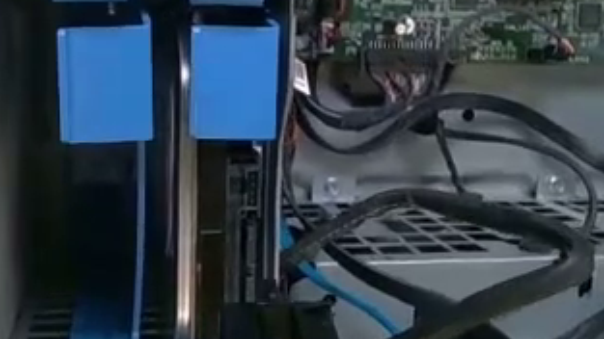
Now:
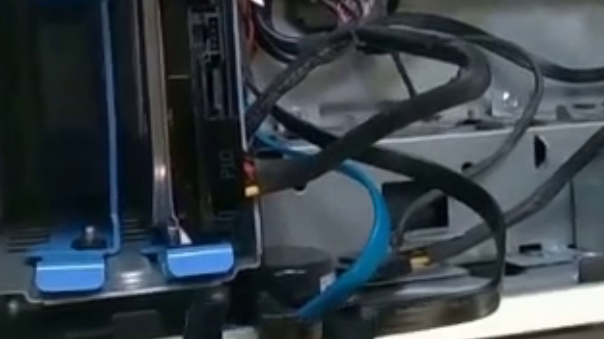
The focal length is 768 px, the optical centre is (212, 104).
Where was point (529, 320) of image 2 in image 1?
out of view
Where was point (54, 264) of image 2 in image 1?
out of view
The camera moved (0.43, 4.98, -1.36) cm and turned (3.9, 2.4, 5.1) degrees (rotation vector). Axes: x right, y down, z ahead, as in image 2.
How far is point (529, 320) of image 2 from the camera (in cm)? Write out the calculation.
Same point in image 1: out of view, so can't triangulate
Depth by eye ~ 19.4 cm
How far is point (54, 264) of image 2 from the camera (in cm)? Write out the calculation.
Same point in image 1: out of view, so can't triangulate
Depth by eye ~ 17.9 cm
